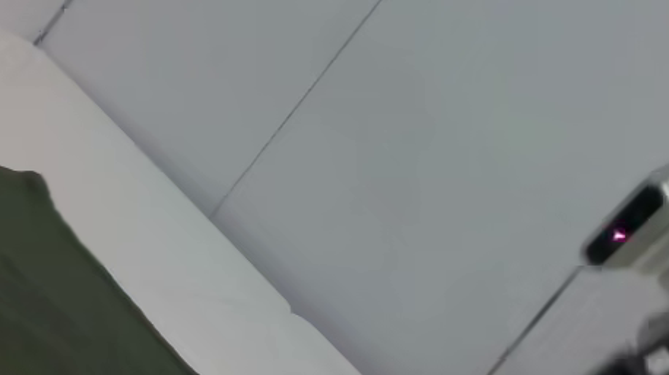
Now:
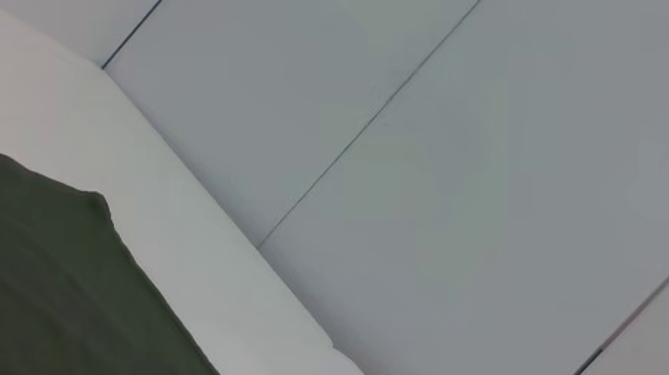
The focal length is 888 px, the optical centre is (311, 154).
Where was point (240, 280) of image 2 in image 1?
[192, 251]
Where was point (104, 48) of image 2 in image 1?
[35, 23]
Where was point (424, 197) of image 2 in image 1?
[374, 155]
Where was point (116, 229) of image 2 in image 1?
[56, 207]
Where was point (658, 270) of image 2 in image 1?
[608, 211]
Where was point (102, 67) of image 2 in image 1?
[35, 43]
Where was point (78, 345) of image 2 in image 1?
[18, 328]
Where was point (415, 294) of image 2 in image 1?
[371, 252]
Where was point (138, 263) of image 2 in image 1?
[81, 240]
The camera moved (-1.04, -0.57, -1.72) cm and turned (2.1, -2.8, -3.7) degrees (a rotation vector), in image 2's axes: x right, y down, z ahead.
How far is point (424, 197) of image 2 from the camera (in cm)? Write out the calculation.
Match in image 1: (374, 155)
Lens distortion: small
Without the rotation = (374, 155) rotated by (-2.1, 2.8, 3.7) degrees = (417, 193)
Disparity in x = 417 − 424 = -7 px, too small to triangulate
Depth by eye ≈ 105.0 cm
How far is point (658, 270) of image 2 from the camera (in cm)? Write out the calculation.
Match in image 1: (608, 211)
Lens distortion: small
Without the rotation = (608, 211) rotated by (-2.1, 2.8, 3.7) degrees = (653, 266)
Disparity in x = 653 − 658 = -5 px, too small to triangulate
Depth by eye ≈ 92.2 cm
